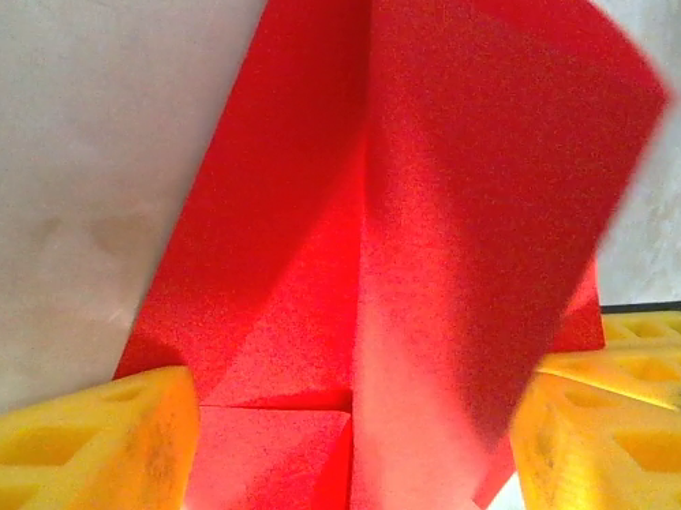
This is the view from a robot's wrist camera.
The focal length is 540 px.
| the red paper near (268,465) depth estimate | 11.0 centimeters |
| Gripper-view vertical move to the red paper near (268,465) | down |
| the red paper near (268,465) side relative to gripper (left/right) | left |
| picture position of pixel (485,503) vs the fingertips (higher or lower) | lower |
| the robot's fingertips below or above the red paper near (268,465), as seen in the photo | above |
